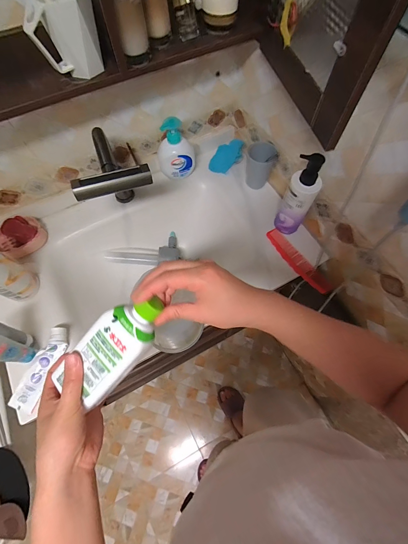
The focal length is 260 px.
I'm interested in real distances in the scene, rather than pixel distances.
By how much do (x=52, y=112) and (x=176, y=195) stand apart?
0.357 m

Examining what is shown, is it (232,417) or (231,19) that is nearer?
(231,19)

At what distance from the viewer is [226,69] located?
0.663 metres

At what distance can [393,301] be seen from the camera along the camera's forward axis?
1.890 feet

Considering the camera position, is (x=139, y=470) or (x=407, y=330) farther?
(x=139, y=470)

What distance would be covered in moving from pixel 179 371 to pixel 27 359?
2.887ft

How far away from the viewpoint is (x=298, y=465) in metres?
0.286

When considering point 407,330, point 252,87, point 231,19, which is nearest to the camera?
point 231,19

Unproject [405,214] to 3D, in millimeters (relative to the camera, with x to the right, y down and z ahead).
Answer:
(293, -84, 385)

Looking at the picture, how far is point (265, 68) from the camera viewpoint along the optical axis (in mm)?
592

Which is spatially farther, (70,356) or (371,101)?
(371,101)

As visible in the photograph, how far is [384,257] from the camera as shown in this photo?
541 millimetres

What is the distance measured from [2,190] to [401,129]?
82.6cm

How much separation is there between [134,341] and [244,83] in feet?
2.280

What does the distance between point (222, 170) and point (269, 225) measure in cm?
23.2

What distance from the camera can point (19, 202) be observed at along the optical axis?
2.247 ft

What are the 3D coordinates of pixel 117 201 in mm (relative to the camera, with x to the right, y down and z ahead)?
(-249, -202, 765)

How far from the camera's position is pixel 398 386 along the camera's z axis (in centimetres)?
31.8

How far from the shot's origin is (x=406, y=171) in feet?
1.409

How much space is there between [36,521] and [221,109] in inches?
34.79

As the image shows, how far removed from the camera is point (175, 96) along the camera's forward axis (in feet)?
2.175

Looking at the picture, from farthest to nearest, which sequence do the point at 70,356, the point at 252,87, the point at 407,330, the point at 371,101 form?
the point at 252,87
the point at 407,330
the point at 371,101
the point at 70,356

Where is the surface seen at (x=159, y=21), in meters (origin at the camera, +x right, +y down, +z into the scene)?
(-0.078, -0.439, 0.465)
